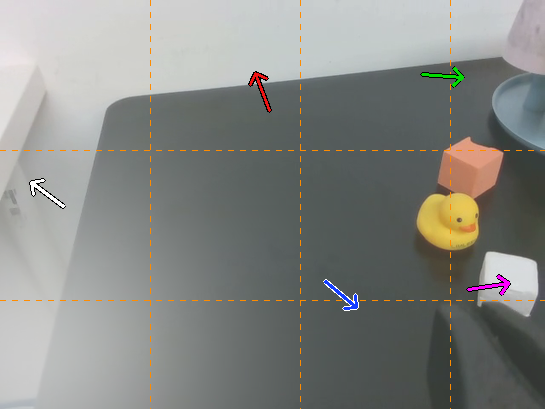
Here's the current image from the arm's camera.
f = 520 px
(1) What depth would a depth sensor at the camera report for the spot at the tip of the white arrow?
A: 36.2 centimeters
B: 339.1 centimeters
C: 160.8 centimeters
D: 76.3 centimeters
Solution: D
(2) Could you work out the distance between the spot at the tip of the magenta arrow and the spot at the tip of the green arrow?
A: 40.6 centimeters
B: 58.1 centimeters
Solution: A
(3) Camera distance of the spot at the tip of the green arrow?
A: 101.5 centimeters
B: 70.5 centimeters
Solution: B
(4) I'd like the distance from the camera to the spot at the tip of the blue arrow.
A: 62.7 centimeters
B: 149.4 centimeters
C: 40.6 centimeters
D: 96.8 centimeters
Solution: C
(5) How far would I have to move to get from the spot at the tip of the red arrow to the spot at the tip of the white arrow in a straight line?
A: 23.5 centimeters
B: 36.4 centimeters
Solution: B
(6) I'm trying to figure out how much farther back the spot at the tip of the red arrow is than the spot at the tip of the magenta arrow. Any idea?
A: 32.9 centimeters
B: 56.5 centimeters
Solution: A
